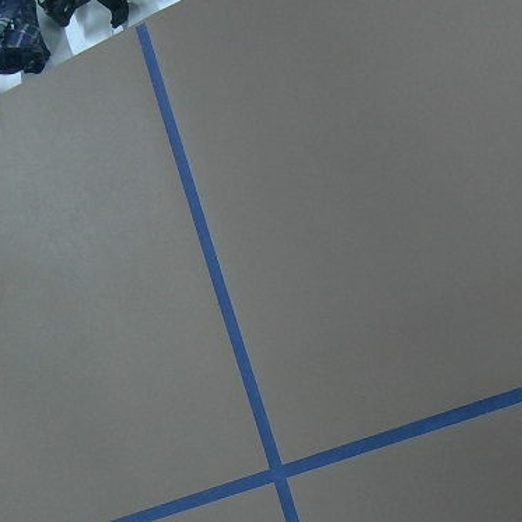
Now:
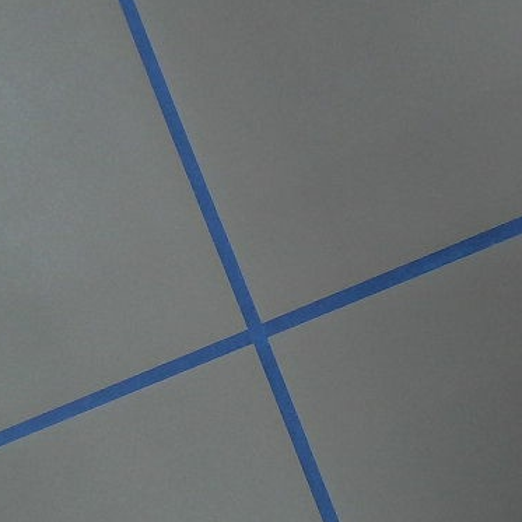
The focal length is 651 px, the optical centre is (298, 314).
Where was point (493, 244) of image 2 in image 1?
[487, 412]
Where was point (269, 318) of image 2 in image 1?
[288, 461]
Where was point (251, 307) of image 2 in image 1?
[274, 451]
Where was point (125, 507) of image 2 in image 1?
out of view
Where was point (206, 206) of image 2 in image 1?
[242, 359]
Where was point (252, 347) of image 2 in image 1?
[273, 485]
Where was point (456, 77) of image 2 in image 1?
[459, 266]
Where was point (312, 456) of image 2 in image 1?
out of view
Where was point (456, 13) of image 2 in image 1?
[461, 212]
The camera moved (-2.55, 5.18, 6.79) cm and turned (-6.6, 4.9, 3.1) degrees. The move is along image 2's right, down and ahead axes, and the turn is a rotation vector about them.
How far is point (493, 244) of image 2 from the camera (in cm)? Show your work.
Match in image 1: (487, 412)
Lens distortion: small
Corrected for the turn = (487, 412) rotated by (6.6, -4.9, -3.1) degrees = (429, 327)
Parallax in y = 327 − 244 = 83 px
Pixels from centre = 327 − 314 = 13 px
Depth = (focal length × move down − pixels from centre × move ahead) / parallax = (651 × 5.18 − 13 × 6.79) / 83 = (3372.18 − 88.27) / 83 = 3283.91 / 83 = 39.6 cm
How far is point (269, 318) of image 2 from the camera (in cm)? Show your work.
Match in image 1: (288, 461)
Lens distortion: small
Corrected for the turn = (288, 461) rotated by (6.6, -4.9, -3.1) degrees = (239, 386)
Parallax in y = 386 − 318 = 68 px
Pixels from centre = 386 − 314 = 72 px
Depth = (focal length × move down − pixels from centre × move ahead) / parallax = (651 × 5.18 − 72 × 6.79) / 68 = (3372.18 − 488.88) / 68 = 2883.3 / 68 = 42.4 cm
